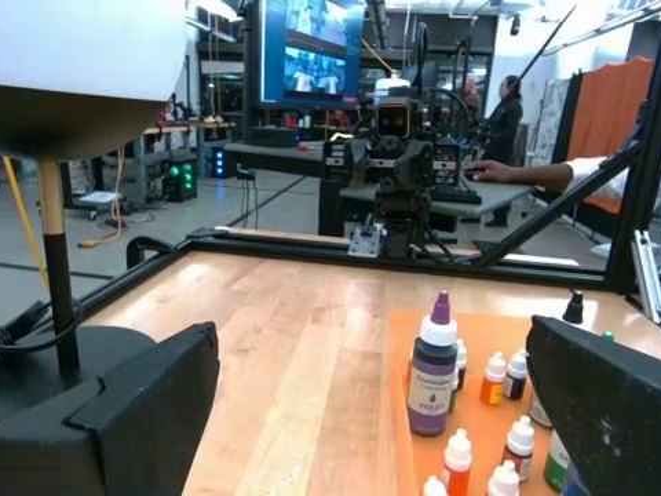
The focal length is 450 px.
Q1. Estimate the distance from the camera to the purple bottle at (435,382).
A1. About 351 millimeters.

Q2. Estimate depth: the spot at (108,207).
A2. About 3532 millimeters.

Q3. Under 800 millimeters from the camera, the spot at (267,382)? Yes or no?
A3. Yes.

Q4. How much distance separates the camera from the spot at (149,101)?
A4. About 311 millimeters.

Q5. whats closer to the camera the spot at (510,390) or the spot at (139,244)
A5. The spot at (510,390).

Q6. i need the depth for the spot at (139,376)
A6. About 74 millimeters.

